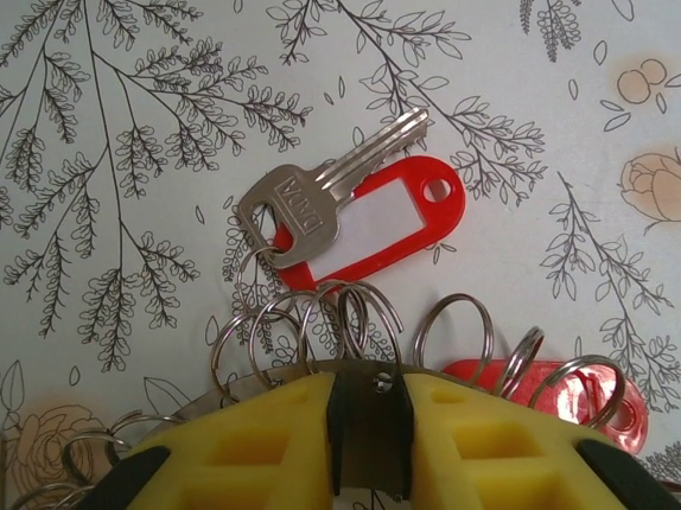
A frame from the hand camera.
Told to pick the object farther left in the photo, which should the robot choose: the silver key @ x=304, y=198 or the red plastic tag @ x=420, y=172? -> the silver key
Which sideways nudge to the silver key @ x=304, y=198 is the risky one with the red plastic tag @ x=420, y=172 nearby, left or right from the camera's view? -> right
